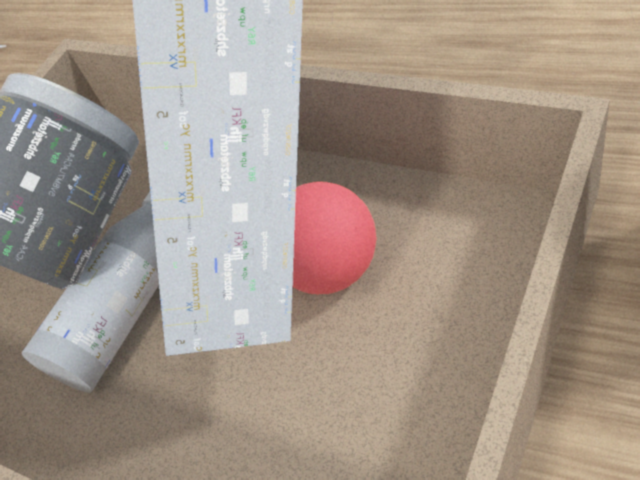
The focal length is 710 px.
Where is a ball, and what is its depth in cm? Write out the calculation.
Pixel: (330, 238)
Edge pixels: (332, 292), (336, 185)
Apparent size = √((336 − 332)² + (292 − 185)²) = 107 px
Actual size ≈ 6.2 cm
Distance from the camera = focal length × actual size / apparent size = 710 × 6.2 / 107 = 41.1 cm
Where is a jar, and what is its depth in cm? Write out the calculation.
Pixel: (56, 177)
Edge pixels: (9, 268), (80, 96)
Apparent size = √((80 − 9)² + (268 − 96)²) = 186 px
Actual size ≈ 10.0 cm
Distance from the camera = focal length × actual size / apparent size = 710 × 10.0 / 186 = 38.2 cm
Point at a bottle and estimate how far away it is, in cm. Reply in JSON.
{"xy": [99, 304], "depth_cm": 41.9}
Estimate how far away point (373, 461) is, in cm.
36.7
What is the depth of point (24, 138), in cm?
37.4
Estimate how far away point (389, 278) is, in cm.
43.2
